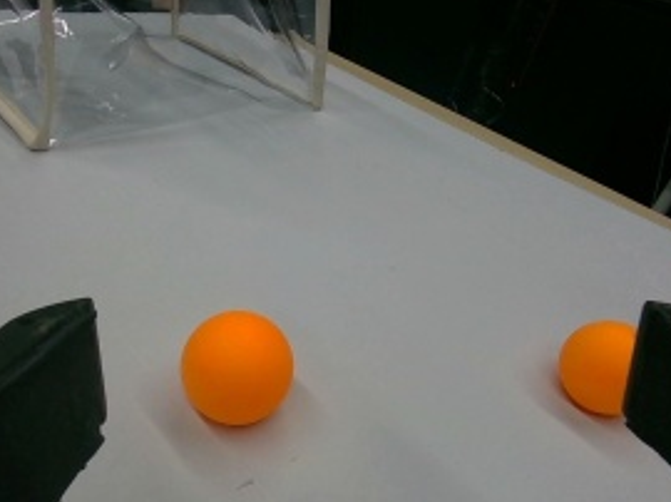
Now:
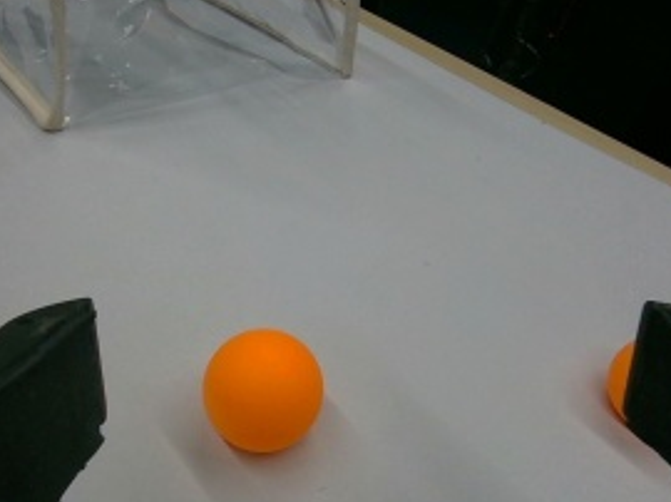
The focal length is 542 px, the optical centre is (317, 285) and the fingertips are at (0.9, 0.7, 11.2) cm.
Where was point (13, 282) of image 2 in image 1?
[3, 279]
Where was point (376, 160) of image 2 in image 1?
[345, 180]
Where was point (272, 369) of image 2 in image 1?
[247, 348]
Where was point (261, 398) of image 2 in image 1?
[235, 370]
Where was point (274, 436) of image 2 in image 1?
[247, 409]
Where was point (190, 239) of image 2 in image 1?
[170, 244]
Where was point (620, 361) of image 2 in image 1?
[570, 351]
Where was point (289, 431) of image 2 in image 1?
[261, 405]
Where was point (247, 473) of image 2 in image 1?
[221, 444]
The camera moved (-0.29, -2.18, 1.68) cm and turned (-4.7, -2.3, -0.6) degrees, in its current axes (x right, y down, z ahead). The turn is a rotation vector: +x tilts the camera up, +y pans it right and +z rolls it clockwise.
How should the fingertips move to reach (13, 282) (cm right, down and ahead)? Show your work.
In image 1: (3, 279)
Lens distortion: small
With the camera's turn undone = (3, 279) rotated by (4.7, 2.3, 0.6) degrees = (30, 232)
Parallax in y = 232 − 282 = -50 px
Pixels from centre = 232 − 285 = -53 px
Depth = (focal length × move down − pixels from centre × move ahead) / parallax = (542 × (-2.18) − (-53) × 1.68) / (-50) = (-1181.56 − (-89.04)) / (-50) = -1092.52 / (-50) = 21.9 cm
Right of the camera = (x − centre x) × depth / focal length = (13 − 317) × 21.9 / 542 = -12.3 cm
Down from the camera = (y − centre y) × depth / focal length = (282 − 285) × 21.9 / 542 = -0.1 cm
From the fingertips = (right, down, depth) − fingertips = (-12.3, -0.1, 21.9) − (0.9, 0.7, 11.2) = (-13.2, -0.8, 10.7) cm
Between the fingers? no
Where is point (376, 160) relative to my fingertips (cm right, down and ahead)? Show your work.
In image 1: (345, 180)
Lens distortion: small
With the camera's turn undone = (345, 180) rotated by (4.7, 2.3, 0.6) degrees = (369, 133)
Parallax in y = 133 − 160 = -27 px
Pixels from centre = 133 − 285 = -152 px
Depth = (focal length × move down − pixels from centre × move ahead) / parallax = (542 × (-2.18) − (-152) × 1.68) / (-27) = (-1181.56 − (-255.36)) / (-27) = -926.2 / (-27) = 34.3 cm
Right of the camera = (x − centre x) × depth / focal length = (376 − 317) × 34.3 / 542 = 3.7 cm
Down from the camera = (y − centre y) × depth / focal length = (160 − 285) × 34.3 / 542 = -7.9 cm
From the fingertips = (right, down, depth) − fingertips = (3.7, -7.9, 34.3) − (0.9, 0.7, 11.2) = (2.8, -8.6, 23.1) cm
Between the fingers? no
